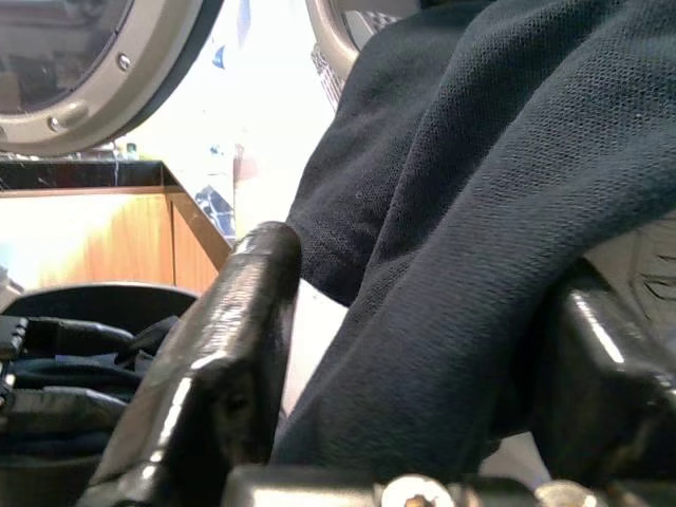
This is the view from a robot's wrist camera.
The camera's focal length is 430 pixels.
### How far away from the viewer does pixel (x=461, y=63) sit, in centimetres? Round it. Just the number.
9

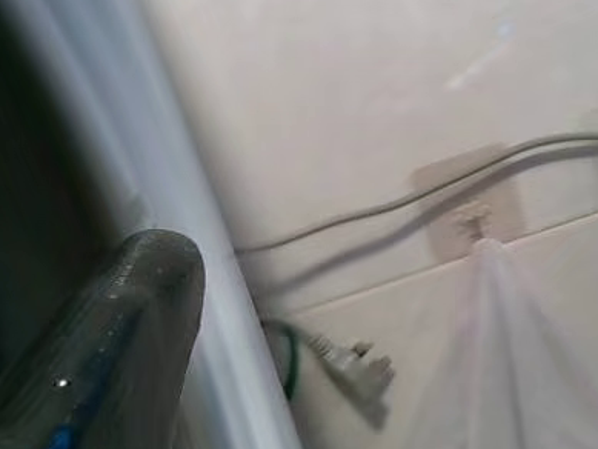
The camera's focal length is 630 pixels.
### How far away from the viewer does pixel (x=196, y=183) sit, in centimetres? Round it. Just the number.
32

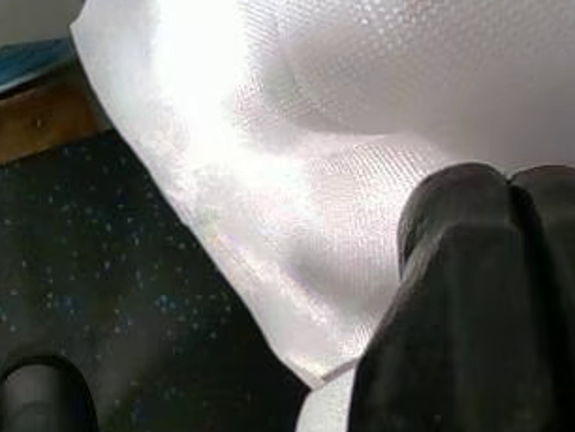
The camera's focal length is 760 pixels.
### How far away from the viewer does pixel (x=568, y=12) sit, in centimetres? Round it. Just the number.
8

